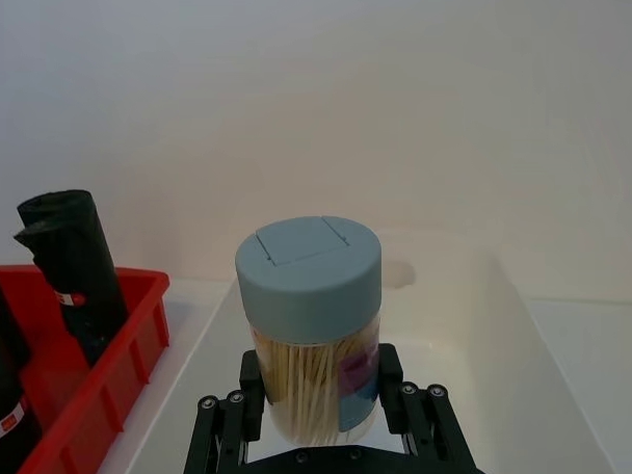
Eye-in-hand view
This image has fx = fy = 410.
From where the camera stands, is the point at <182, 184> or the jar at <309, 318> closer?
the jar at <309, 318>
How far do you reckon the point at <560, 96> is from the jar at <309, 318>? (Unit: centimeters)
35.6 cm
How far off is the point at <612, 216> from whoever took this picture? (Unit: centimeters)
40.3 cm
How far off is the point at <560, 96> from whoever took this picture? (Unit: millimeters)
356 mm
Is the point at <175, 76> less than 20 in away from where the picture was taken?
yep
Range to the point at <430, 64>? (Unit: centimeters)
35.5 cm
